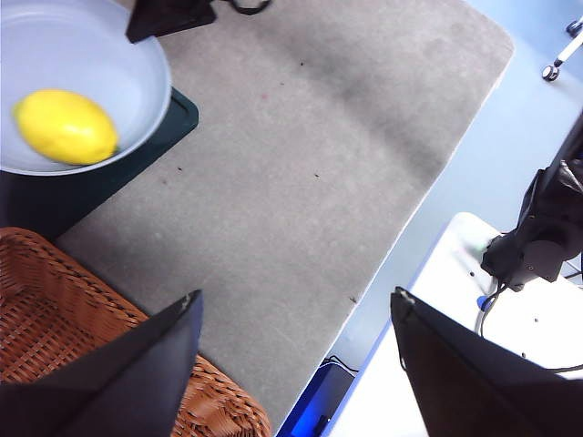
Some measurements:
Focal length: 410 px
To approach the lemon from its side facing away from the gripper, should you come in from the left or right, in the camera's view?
Left
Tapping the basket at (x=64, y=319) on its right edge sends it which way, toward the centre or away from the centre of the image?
Away from the centre
